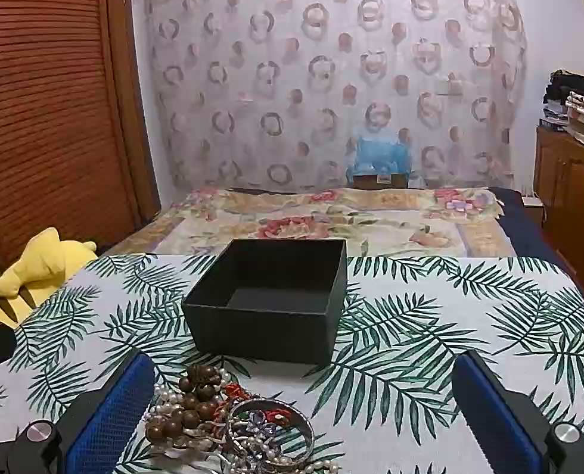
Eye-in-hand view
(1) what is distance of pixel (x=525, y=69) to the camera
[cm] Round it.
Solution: That's 168 centimeters.
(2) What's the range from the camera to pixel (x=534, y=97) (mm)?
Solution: Roughly 1731 millimeters.
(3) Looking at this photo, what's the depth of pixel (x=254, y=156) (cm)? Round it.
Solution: Its depth is about 228 centimeters.
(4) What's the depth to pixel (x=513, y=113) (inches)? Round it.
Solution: Roughly 71 inches from the viewpoint.
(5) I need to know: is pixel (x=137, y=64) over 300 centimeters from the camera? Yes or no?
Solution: No
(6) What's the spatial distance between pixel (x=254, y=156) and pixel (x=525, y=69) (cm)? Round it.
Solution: It comes to 178 centimeters.
